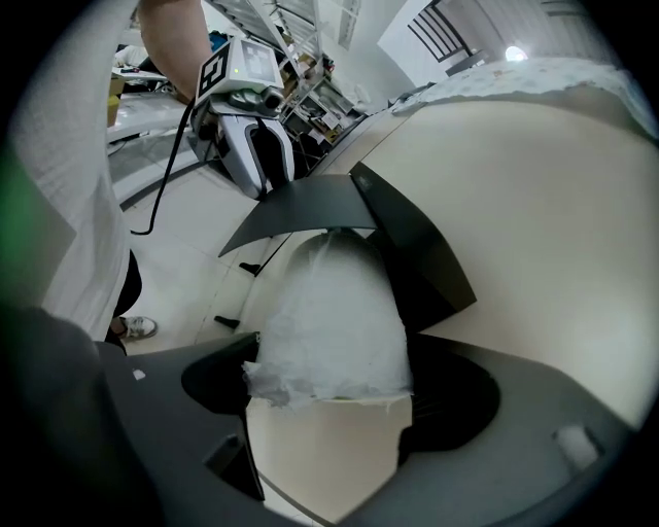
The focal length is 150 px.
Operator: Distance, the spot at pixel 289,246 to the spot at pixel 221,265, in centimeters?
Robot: roughly 57 centimeters
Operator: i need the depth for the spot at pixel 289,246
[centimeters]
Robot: roughly 69 centimeters
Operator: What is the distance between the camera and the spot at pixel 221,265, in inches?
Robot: roughly 35 inches
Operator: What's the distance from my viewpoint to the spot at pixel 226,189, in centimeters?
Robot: roughly 118 centimeters
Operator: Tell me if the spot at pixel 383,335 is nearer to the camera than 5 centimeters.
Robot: no
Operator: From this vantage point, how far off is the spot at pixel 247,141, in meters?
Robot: roughly 0.14 meters
